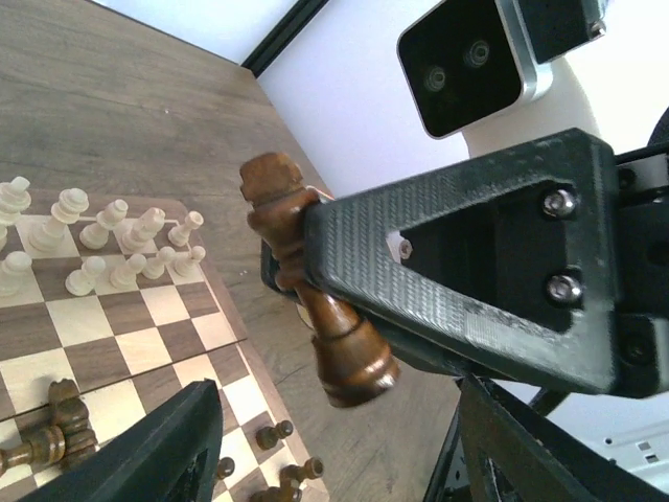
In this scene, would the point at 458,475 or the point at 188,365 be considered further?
the point at 458,475

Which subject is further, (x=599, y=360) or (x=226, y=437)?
(x=226, y=437)

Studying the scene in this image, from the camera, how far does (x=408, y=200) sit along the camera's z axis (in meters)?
0.084

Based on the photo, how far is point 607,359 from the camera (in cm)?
9.4

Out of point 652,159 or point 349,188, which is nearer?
point 652,159

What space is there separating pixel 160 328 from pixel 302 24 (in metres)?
0.693

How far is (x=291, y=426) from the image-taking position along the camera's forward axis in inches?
11.48

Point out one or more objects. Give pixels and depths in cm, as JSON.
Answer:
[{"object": "tall dark brown wooden chessman", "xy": [344, 355], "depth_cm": 8.0}]

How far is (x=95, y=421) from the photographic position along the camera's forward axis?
0.724 feet

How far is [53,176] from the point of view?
31.8 centimetres

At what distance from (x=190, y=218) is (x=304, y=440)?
0.218 meters

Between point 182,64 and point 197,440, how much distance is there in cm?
62.7

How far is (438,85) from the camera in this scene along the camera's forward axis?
148mm

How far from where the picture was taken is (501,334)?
0.086 meters

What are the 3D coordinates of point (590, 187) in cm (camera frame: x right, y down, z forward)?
(6.1, -1.6, 9.8)

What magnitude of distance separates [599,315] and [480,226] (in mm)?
43

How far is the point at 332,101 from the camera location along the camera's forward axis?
30.68 inches

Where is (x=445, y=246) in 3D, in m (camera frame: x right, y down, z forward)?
(0.034, -0.003, 0.129)
